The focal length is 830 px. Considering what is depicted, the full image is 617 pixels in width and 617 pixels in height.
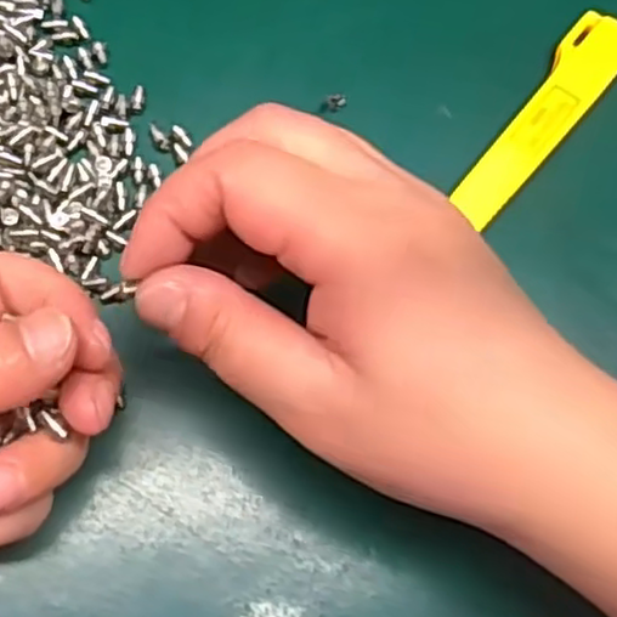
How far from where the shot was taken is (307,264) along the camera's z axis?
0.642 ft

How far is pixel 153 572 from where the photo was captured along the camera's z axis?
0.807ft

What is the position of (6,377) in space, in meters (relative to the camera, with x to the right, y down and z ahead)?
(-0.070, 0.016, 0.186)

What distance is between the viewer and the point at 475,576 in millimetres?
263

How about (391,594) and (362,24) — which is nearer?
(391,594)

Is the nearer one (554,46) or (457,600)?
(457,600)

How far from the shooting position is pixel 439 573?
0.26 metres

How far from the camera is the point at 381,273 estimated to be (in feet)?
0.63

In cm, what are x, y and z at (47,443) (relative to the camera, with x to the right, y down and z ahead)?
(-6.7, 3.5, 20.7)

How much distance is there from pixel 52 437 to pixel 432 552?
0.12 m

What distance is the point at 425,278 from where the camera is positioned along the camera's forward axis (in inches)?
7.53

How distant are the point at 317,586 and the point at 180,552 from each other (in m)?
0.04

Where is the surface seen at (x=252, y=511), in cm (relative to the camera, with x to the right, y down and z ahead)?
(-1.8, 6.0, 25.5)

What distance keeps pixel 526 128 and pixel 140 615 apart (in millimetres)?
202

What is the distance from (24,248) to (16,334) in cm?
8.2

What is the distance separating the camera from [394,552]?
0.860 feet

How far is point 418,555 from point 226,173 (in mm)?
132

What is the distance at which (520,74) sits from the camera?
0.31m

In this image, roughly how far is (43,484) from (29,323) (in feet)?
0.14

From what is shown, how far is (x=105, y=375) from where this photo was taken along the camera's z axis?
21.2 cm
